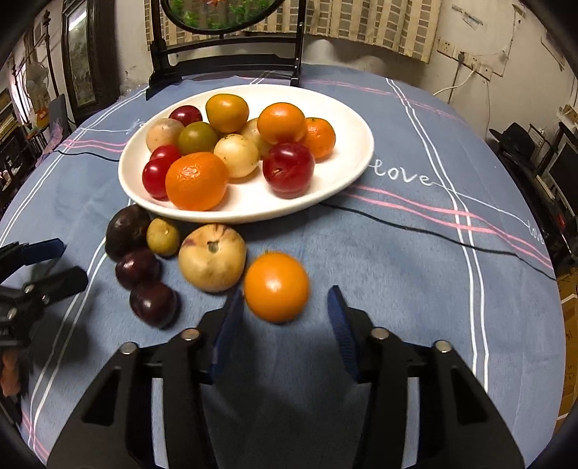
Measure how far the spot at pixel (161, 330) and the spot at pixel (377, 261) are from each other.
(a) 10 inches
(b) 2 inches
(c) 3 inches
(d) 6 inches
(d)
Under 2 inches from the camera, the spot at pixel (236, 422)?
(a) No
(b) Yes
(a)
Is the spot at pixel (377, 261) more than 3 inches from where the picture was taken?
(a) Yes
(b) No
(a)
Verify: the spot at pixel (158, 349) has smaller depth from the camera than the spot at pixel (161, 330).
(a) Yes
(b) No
(a)
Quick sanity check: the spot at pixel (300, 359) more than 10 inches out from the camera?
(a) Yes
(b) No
(b)
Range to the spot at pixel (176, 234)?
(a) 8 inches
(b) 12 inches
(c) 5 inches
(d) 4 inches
(c)
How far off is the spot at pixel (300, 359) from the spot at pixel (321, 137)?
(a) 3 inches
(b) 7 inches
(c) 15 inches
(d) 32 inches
(b)
